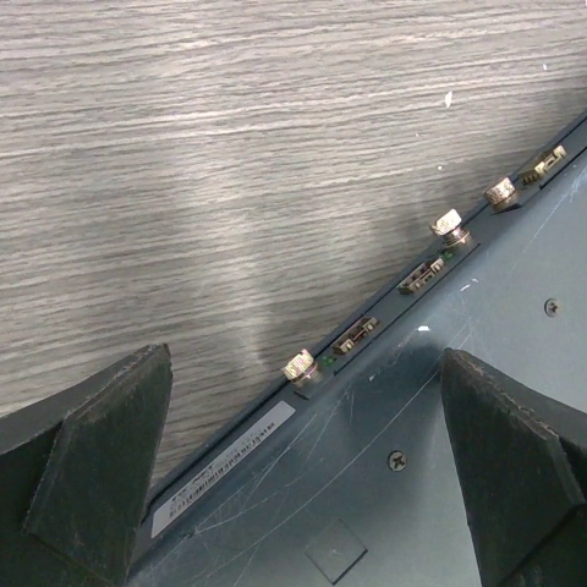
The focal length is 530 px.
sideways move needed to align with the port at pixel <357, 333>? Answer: right: 0.016 m
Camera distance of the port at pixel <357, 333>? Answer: 0.165 m
